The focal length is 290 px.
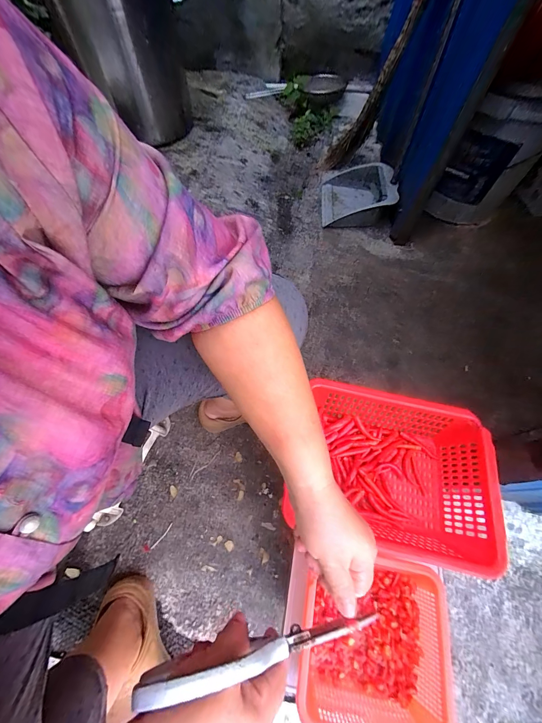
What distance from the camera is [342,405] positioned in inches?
19.27

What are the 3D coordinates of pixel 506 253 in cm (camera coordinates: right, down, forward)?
(82.8, -38.0, 101.2)

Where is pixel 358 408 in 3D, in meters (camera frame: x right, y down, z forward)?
(0.146, 0.078, 0.482)

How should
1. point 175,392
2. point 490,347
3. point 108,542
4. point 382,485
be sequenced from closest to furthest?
point 175,392 → point 382,485 → point 108,542 → point 490,347

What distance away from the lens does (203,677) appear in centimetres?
19.0

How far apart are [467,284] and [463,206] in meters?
0.287

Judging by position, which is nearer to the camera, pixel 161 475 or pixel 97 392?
pixel 97 392

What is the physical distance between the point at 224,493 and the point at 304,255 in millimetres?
816

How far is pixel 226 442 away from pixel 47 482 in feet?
1.765

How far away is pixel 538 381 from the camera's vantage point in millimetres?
834

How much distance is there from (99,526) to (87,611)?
0.144 metres

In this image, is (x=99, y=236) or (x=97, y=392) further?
(x=97, y=392)

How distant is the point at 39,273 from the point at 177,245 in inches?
3.07

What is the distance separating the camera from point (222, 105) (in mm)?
1365

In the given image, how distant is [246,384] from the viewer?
0.855 ft

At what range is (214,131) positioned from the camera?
1.241m

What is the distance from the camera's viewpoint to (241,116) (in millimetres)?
1343

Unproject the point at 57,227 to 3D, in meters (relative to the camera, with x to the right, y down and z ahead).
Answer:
(-0.109, -0.069, 0.148)

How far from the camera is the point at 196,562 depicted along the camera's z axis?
60.1 cm

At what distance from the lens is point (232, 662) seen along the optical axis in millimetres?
198

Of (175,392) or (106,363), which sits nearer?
(106,363)

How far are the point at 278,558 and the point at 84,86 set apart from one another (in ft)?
2.395

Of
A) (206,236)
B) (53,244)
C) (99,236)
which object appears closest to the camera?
(53,244)
